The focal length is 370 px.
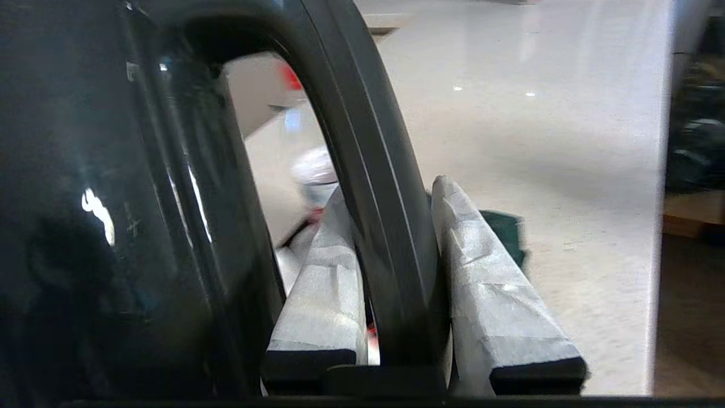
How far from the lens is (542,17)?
33.05 inches

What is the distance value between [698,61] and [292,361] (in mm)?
1794

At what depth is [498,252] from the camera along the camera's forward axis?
3.48 inches

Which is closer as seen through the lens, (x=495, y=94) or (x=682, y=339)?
(x=495, y=94)

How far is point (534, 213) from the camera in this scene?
39.1 cm

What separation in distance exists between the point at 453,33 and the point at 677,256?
3.308ft

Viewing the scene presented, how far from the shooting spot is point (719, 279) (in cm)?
107.1

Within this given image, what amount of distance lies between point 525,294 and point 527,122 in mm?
509

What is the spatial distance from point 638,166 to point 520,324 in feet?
1.49

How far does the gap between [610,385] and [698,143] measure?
1185 millimetres

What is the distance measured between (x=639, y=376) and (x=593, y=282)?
0.08m

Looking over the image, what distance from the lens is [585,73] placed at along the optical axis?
0.60 m

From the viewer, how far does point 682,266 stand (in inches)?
44.28

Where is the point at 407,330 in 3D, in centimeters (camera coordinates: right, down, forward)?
(1.0, 2.8, 8.5)

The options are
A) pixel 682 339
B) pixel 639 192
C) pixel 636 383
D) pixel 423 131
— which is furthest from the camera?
pixel 682 339

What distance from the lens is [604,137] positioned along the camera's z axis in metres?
0.47

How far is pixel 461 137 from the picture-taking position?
0.53 meters

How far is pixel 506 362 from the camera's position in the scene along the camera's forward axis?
6.4 centimetres

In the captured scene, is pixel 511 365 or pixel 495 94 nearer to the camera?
pixel 511 365

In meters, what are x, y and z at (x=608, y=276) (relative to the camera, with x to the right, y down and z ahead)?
(0.217, 0.060, 0.321)

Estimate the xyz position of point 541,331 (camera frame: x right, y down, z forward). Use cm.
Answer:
(3.4, 2.3, 6.9)

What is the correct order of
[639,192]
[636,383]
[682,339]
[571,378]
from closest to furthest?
[571,378], [636,383], [639,192], [682,339]

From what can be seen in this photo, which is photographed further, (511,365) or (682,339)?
(682,339)
